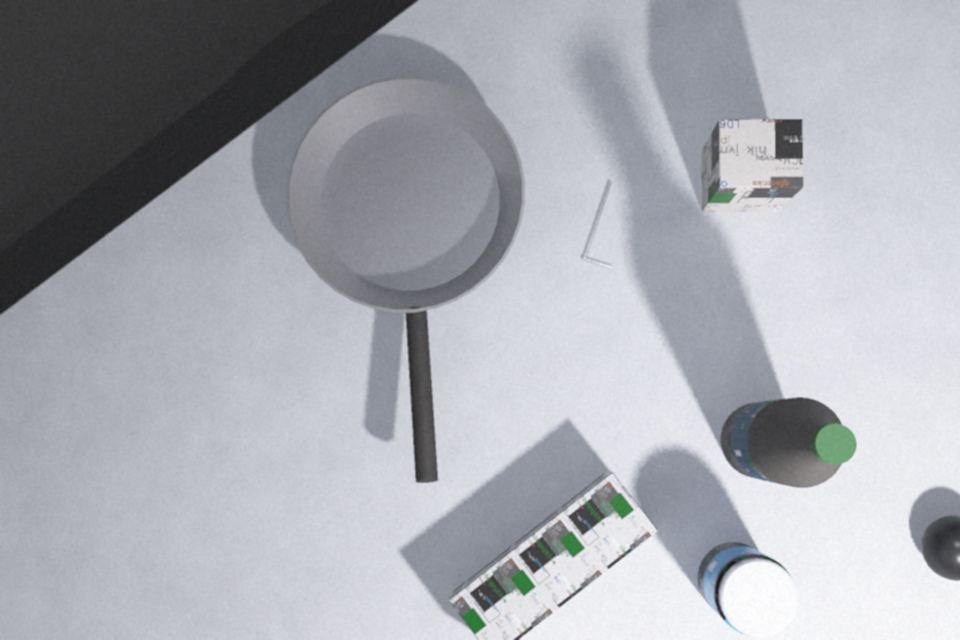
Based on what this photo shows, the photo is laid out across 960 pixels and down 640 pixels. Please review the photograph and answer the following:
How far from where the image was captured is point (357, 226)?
3.864 ft

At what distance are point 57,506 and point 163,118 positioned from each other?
42.3 centimetres

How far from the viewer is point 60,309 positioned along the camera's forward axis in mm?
1190

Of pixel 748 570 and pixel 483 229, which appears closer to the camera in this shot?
pixel 748 570

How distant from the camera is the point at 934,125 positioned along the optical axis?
116.0 cm

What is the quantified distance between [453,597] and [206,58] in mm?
599

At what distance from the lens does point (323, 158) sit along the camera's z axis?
117.6cm

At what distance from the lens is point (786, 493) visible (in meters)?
1.132

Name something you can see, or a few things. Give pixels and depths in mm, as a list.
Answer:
- jar (747, 589): 992 mm
- bottle (787, 441): 914 mm

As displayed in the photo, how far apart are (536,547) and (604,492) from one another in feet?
0.270

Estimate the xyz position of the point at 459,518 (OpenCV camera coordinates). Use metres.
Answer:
(-0.021, 0.200, 1.147)

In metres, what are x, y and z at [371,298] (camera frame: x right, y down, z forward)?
(-0.109, -0.022, 1.140)

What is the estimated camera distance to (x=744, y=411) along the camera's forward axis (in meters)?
1.072

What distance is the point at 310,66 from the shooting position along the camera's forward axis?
1.364 m

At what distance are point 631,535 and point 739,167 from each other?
35.6 centimetres

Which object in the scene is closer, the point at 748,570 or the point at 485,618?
the point at 748,570

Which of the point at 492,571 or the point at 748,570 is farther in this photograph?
the point at 492,571

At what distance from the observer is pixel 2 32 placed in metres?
0.911
